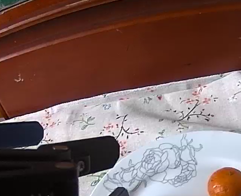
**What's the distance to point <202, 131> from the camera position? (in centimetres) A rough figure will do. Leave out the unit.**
27

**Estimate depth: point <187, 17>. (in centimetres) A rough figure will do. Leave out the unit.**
29

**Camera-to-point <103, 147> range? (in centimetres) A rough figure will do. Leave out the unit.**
15

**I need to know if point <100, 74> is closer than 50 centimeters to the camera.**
yes

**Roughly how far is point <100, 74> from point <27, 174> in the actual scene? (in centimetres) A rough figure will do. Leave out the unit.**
28

